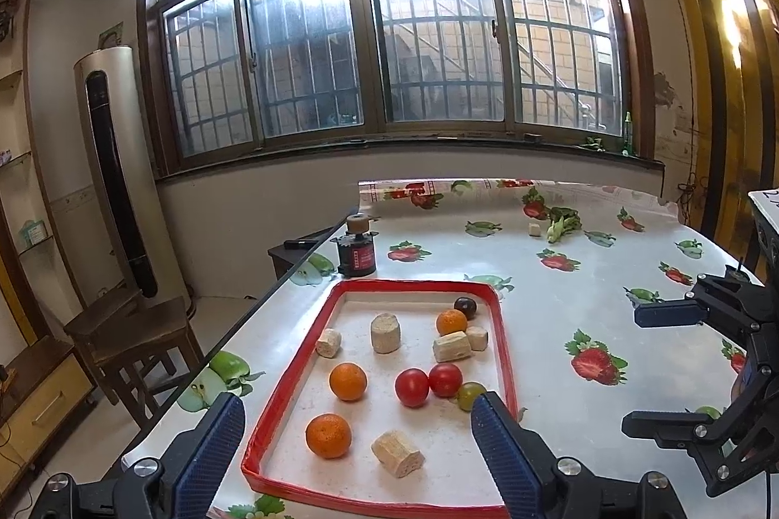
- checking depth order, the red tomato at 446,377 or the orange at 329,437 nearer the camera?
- The orange
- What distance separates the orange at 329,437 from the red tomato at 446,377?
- 0.118 m
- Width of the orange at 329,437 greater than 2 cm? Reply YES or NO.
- YES
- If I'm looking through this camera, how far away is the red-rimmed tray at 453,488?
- 0.224 m
